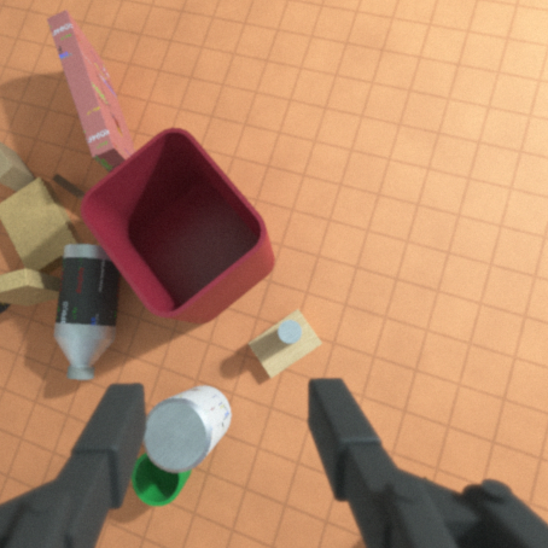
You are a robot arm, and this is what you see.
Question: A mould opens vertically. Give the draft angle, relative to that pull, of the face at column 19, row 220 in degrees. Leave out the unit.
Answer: 90

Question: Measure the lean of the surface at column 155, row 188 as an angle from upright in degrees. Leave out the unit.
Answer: 0

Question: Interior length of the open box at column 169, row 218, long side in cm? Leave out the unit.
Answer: 15

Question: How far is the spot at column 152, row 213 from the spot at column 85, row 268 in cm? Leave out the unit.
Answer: 11

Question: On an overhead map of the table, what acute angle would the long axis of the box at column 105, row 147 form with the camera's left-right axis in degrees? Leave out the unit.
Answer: 68

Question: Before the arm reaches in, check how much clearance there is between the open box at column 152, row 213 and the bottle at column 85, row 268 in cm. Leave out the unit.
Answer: 1

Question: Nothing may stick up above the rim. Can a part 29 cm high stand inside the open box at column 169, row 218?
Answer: Nope.

